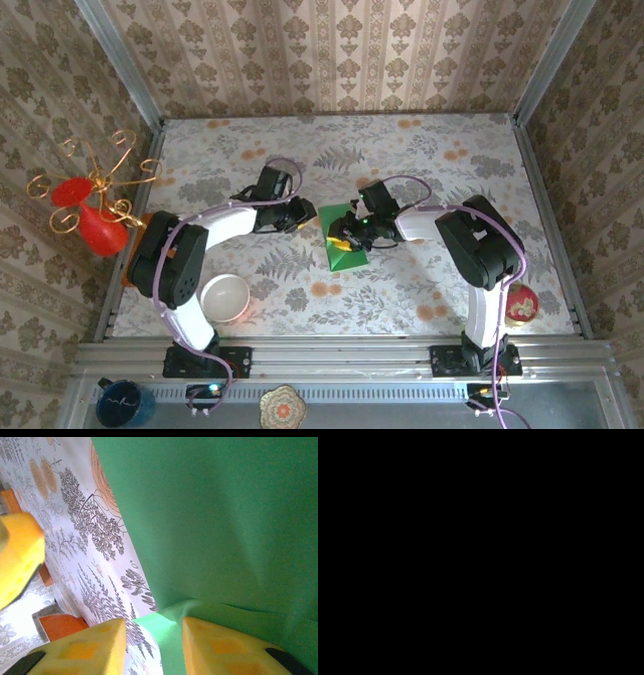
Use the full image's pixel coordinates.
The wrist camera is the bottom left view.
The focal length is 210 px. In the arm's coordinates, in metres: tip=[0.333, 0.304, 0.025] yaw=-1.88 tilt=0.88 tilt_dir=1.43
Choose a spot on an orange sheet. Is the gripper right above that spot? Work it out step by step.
Orange sheet: pixel (62, 625)
Going straight down, the gripper lands at: (163, 620)
Offset right in the picture ≈ -0.193 m
Offset up in the picture ≈ -0.178 m
Picture right, in the arm's axes = (cos(yaw), sin(yaw)) = (cos(-1.88), sin(-1.88)) = (-0.304, -0.953)
Picture up, in the arm's axes = (-sin(yaw), cos(yaw)) = (0.953, -0.304)
Move = offset right × picture right + offset up × picture up = -0.193 × (-0.304, -0.953) + (-0.178) × (0.953, -0.304) = (-0.111, 0.238) m
Goal = tip + move = (0.333, 0.304) + (-0.111, 0.238) = (0.222, 0.542) m
Length of the move = √((-0.111)² + 0.238²) = 0.263 m
Lined up (within 0.02 m)? 0.263 ≥ 0.02, so no
